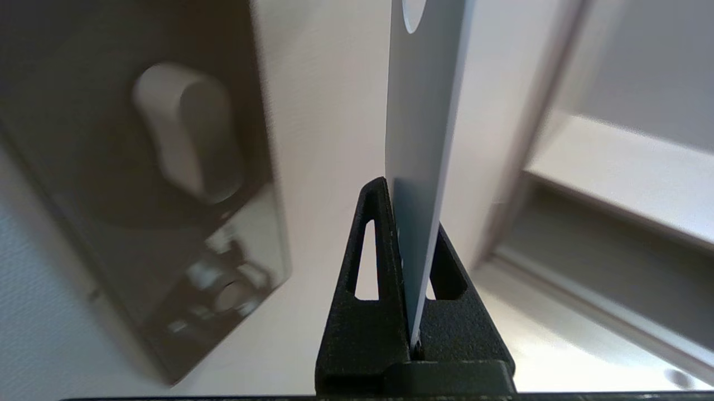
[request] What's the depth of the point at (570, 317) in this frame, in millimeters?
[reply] 1079 millimeters
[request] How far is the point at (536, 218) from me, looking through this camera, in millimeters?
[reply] 1307 millimeters
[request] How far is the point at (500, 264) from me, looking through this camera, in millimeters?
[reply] 1194 millimeters
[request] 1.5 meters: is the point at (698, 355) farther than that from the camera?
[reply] Nope
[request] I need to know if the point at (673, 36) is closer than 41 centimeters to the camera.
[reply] Nope
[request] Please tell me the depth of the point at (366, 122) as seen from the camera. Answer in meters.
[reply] 0.248 meters
